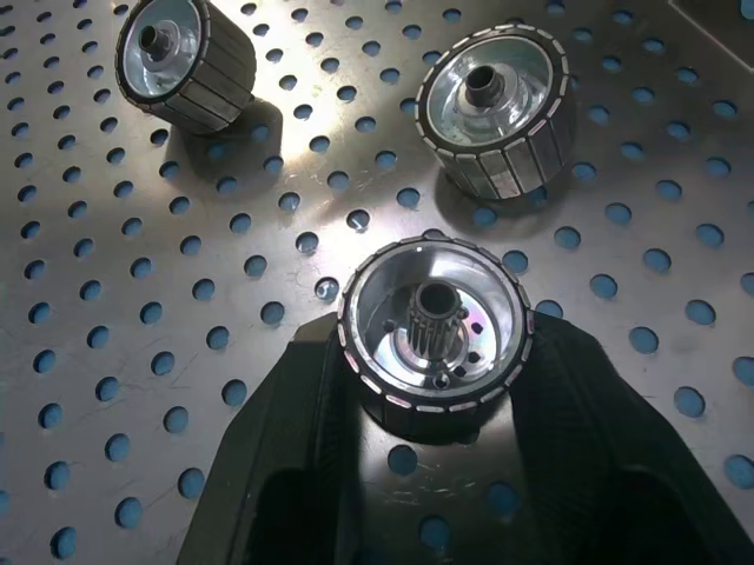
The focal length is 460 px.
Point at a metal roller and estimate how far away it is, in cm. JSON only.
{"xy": [496, 108], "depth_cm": 10.4}
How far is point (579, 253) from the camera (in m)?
0.11
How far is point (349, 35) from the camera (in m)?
0.15
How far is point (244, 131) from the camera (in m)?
0.14
